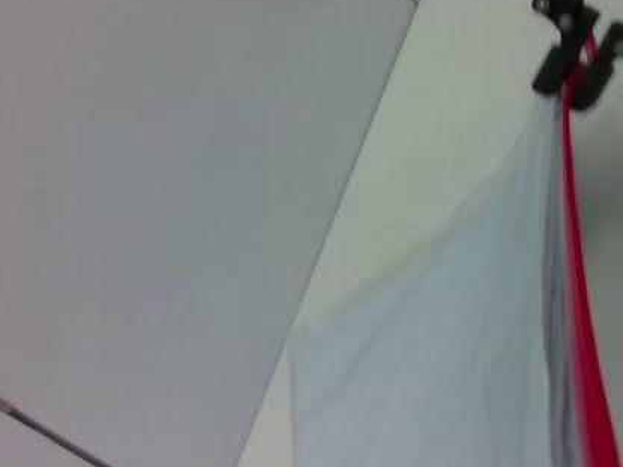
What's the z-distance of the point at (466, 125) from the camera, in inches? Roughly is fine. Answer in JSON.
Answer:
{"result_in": 19}
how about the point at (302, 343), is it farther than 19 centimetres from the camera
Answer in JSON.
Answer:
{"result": true}
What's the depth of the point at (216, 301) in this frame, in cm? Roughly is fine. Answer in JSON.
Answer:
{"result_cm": 46}
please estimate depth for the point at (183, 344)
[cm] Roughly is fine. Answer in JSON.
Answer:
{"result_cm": 45}
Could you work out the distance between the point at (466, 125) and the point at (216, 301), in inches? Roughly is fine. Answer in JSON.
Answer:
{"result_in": 6}
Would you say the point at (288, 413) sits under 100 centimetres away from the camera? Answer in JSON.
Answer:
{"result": true}
